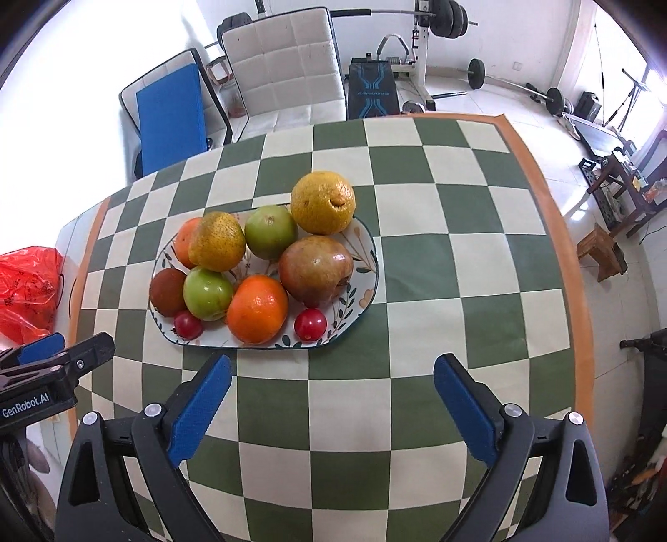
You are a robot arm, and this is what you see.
Of the spot at pixel (272, 337) and the spot at pixel (480, 161), the one nearer the lens is the spot at pixel (272, 337).
The spot at pixel (493, 375) has a depth from the camera of 21.1 centimetres.
The distance between the lens and the spot at pixel (353, 474) is 20.1 centimetres.
From where the picture was taken, the spot at pixel (275, 449) is about 21.8 centimetres away.
The spot at pixel (443, 311) is at a depth of 24.1 centimetres.
The spot at pixel (271, 443) lies at roughly 22.1 centimetres from the camera.
The actual distance between the spot at pixel (272, 337) and the spot at pixel (443, 311) is close to 17.0 centimetres.
The estimated distance from the spot at pixel (271, 443) to the spot at pixel (275, 449) is 0.7 centimetres.
